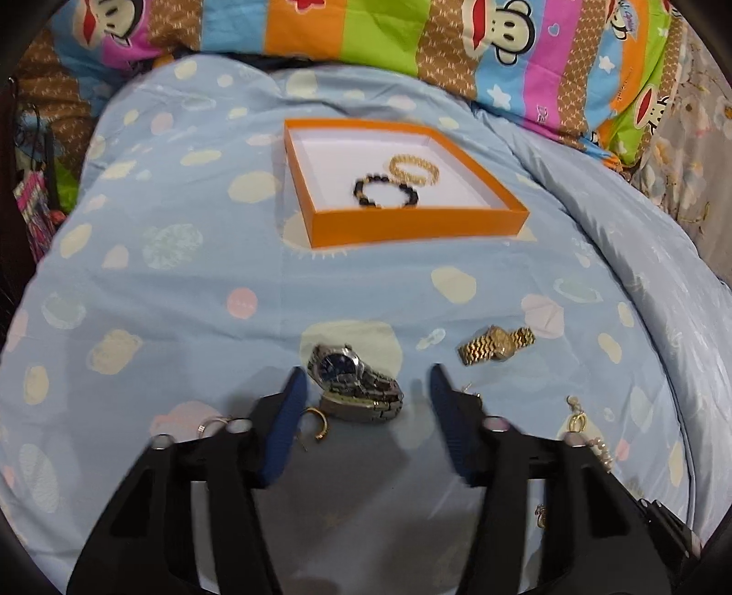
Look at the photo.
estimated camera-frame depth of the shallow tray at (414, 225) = 0.198 m.
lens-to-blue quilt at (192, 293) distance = 0.152 m.
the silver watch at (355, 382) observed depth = 0.128 m.
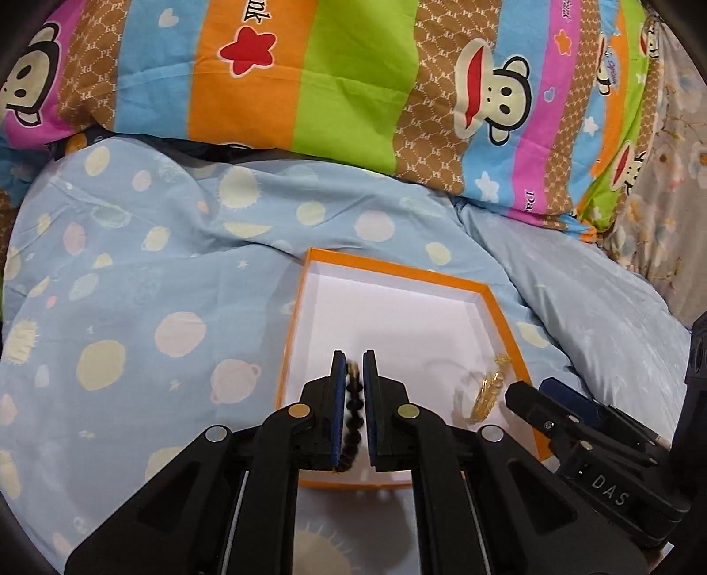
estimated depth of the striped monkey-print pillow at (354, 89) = 0.286 m.
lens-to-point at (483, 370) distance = 0.230 m.
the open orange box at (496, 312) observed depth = 0.272 m.
